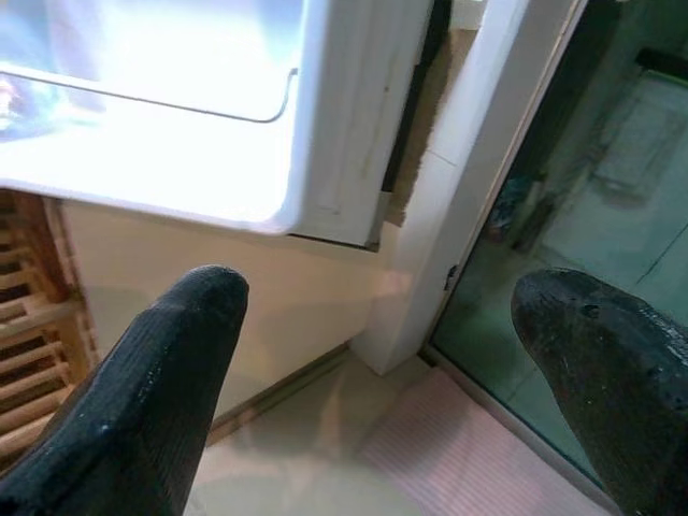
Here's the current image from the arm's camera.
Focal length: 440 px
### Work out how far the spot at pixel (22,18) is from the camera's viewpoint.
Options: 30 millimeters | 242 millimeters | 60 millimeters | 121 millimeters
242 millimeters

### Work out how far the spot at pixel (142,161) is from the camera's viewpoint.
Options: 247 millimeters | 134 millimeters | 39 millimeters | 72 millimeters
247 millimeters

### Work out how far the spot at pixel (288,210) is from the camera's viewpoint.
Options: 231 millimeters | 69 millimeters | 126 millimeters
231 millimeters

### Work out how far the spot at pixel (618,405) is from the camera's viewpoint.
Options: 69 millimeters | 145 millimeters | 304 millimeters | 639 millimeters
69 millimeters

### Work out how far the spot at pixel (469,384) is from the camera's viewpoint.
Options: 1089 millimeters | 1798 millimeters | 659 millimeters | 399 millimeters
1089 millimeters

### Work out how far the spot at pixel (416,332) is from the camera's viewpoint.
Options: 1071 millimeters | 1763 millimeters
1071 millimeters

